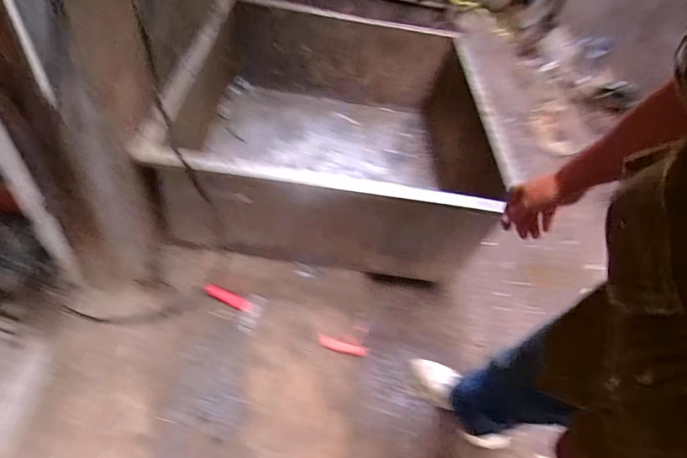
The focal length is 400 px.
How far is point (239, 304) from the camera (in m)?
1.19
